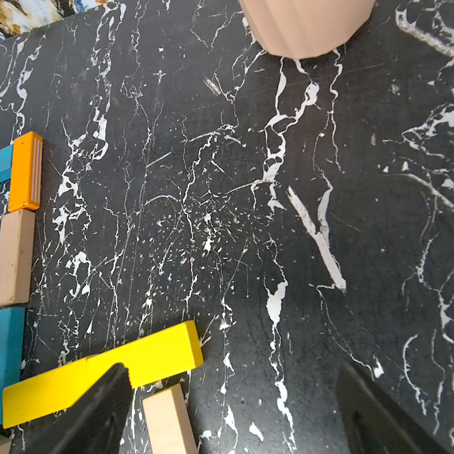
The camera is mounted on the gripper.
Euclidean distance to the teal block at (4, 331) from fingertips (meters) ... 0.25
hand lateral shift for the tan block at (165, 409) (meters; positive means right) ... -0.05
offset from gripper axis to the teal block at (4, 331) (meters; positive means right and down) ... [-0.21, 0.09]
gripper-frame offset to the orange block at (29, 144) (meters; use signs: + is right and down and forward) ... [-0.23, -0.04, 0.23]
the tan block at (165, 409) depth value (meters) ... 0.18
